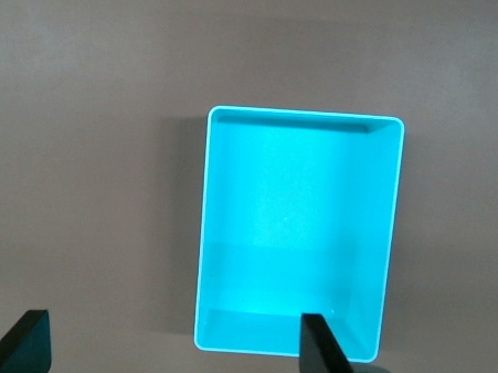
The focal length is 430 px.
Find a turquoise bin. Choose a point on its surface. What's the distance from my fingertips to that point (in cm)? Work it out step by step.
Where the fingertips would meet: pixel (178, 321), depth ≈ 16.4 cm
Turquoise bin: pixel (300, 183), depth ≈ 63.0 cm
Forward = object depth - fingertip depth = 63.0 - 16.4 = 46.6 cm
Right of the fingertips ≈ 14.9 cm
Down from the fingertips ≈ -3.4 cm
Straight-line distance = √(forward² + right² + down²) = √(46.6² + 14.9² + (-3.4)²) = 49.0 cm
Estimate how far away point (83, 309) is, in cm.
66.2
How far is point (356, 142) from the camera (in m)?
0.62
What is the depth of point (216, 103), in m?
0.62
